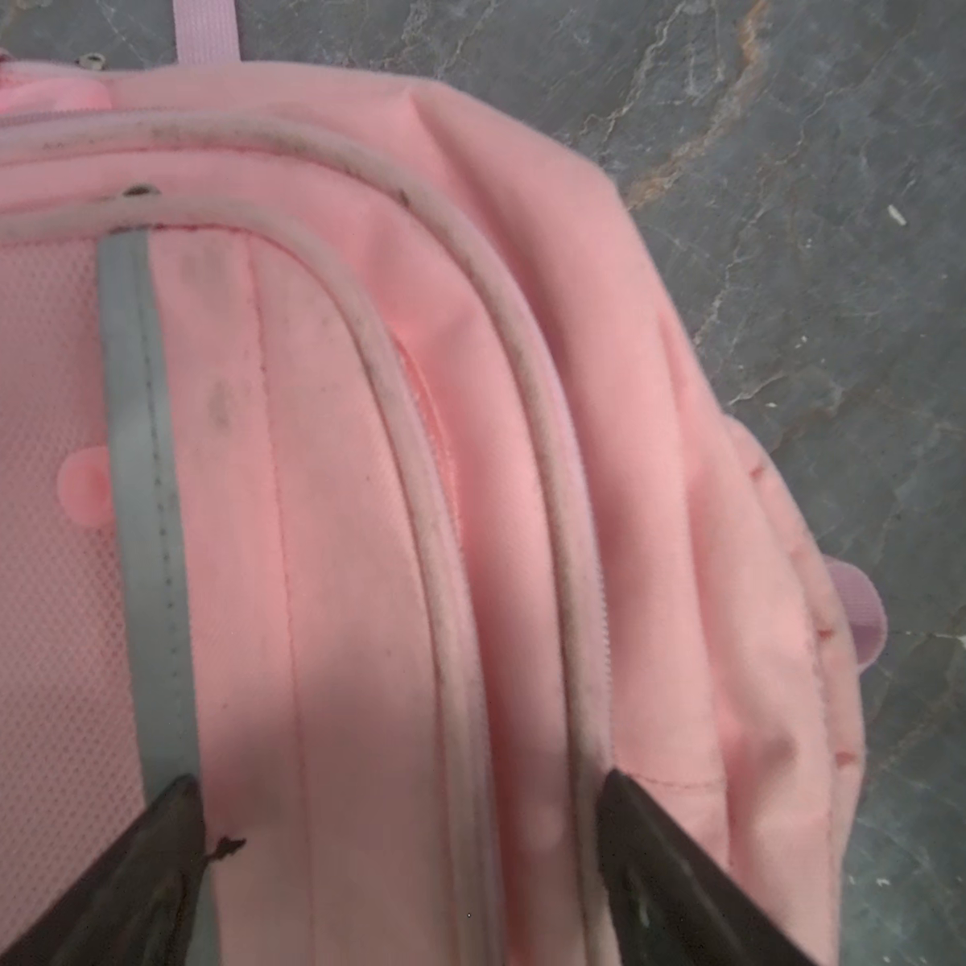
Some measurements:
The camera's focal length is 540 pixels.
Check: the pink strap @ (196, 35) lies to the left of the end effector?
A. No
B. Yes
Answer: B
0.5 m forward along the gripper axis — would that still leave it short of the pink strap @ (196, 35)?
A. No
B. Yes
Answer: A
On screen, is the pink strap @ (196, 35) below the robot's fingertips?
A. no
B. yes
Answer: A
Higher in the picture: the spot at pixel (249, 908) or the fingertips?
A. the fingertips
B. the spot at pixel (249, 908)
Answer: A
